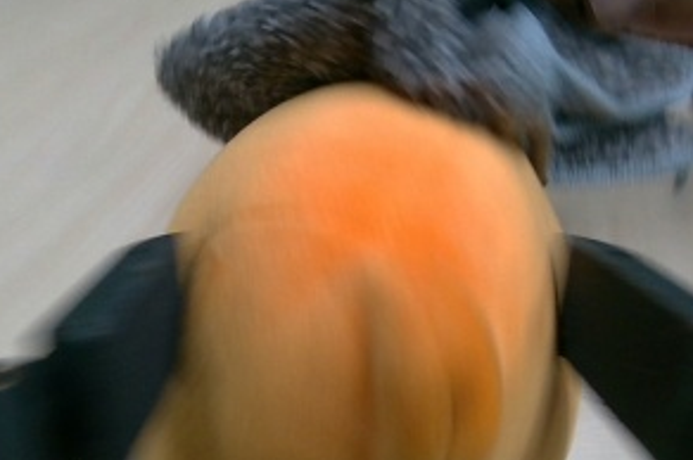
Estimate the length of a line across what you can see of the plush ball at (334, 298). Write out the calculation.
Physical span ≈ 6.1 cm
Opposite edges: (188, 298), (556, 298)
Span in pixels = 556 - 188 = 368 px
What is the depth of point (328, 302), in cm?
7.2
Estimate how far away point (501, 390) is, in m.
0.073
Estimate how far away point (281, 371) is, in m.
0.072
